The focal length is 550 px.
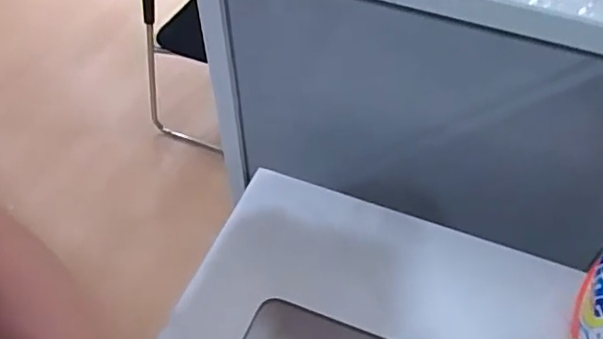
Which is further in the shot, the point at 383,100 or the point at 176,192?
the point at 176,192

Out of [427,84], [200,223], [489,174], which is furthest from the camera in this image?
[200,223]

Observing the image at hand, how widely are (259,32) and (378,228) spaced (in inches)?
11.80

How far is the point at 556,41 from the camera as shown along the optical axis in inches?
22.29

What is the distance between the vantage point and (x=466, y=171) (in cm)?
76.0

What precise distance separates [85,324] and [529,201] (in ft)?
1.985

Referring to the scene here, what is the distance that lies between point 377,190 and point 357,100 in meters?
0.155

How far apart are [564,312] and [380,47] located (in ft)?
1.249

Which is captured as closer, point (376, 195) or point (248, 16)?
point (248, 16)

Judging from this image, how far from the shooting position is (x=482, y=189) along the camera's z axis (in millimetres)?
772

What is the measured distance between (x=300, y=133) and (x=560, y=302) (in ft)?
1.376

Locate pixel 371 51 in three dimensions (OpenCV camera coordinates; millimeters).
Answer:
(87, -145, 676)

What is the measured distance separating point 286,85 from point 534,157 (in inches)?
13.66

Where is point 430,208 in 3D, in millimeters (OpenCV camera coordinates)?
(196, 59, 821)

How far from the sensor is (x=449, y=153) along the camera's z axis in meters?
0.747

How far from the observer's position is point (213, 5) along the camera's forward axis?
72.9cm

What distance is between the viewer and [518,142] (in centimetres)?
69.9

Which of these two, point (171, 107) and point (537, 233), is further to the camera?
point (171, 107)

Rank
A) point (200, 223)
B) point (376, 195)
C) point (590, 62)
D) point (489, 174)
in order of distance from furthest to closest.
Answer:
point (200, 223), point (376, 195), point (489, 174), point (590, 62)

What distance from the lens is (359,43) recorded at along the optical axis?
2.209ft

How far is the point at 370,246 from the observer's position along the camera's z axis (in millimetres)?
706

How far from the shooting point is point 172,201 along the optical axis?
175.6 centimetres

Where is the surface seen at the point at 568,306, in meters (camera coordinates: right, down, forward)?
(0.315, 0.161, 0.630)
